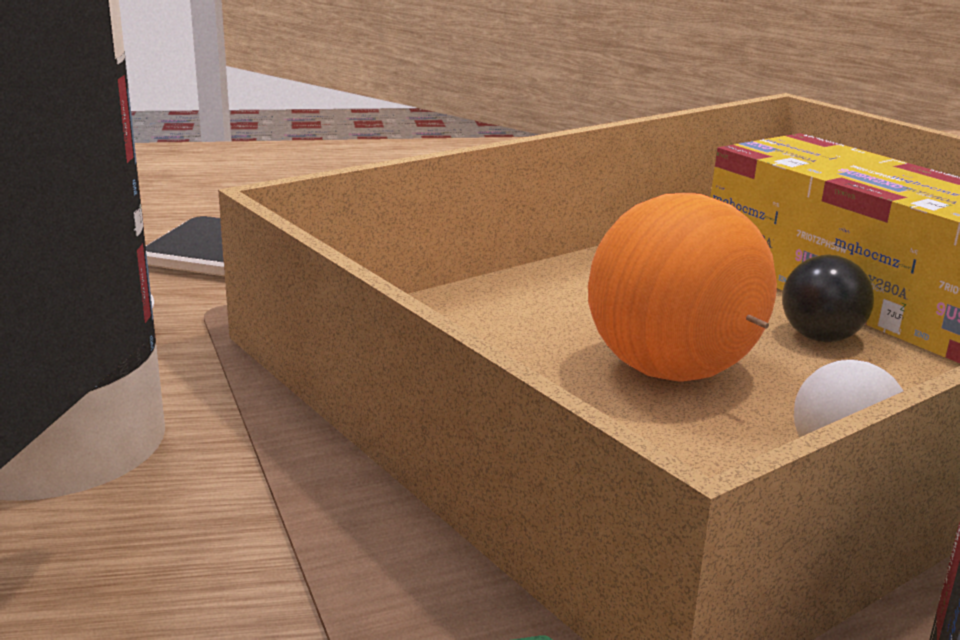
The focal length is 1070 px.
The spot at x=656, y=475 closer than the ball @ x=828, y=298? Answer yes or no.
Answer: yes
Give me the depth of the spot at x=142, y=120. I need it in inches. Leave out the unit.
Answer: 179.9
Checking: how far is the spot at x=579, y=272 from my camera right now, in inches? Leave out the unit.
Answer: 23.7
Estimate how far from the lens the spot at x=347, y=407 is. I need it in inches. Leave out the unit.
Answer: 17.0
